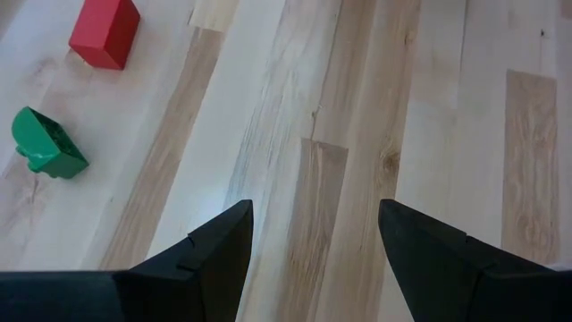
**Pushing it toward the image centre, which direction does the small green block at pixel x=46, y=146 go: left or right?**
right

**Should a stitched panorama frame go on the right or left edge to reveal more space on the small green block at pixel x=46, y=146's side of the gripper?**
left

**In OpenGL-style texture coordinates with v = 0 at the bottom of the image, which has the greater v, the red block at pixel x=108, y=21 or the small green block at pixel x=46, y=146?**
the red block

